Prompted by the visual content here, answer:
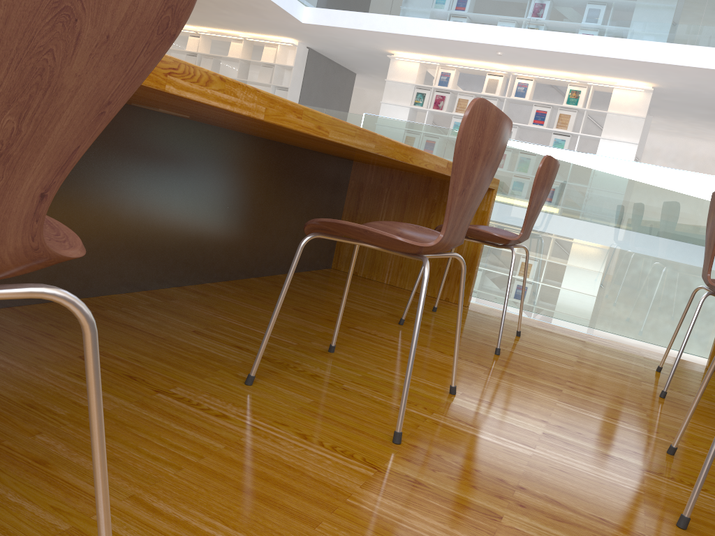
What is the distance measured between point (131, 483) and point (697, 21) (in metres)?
7.64

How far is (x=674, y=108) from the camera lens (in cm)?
895

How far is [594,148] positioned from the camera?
1024 cm

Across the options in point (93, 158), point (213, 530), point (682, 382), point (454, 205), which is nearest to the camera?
point (213, 530)

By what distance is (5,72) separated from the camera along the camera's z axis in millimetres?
384

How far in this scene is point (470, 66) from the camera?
8658 millimetres

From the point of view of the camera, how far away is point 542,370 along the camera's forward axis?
203 centimetres

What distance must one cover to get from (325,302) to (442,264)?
79cm

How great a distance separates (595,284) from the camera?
2817mm

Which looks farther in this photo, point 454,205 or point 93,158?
point 93,158

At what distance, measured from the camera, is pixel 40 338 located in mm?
1382

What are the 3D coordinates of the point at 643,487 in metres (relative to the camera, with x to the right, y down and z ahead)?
(0.59, 0.45, 1.27)

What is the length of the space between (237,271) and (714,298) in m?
2.02

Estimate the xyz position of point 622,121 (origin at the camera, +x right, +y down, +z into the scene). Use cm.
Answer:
(344, -190, 804)

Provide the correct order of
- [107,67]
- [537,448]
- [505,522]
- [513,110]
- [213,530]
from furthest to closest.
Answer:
[513,110] > [537,448] > [505,522] > [213,530] > [107,67]

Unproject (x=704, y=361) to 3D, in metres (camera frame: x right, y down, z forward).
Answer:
(6.39, 1.72, 11.41)

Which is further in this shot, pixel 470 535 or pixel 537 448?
pixel 537 448

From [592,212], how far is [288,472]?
7.23ft

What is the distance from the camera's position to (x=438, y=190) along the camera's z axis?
292 centimetres

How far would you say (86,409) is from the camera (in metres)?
1.10

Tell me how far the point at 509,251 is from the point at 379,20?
6.03 meters

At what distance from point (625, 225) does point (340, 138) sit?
6.17 feet

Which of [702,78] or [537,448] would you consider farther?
[702,78]
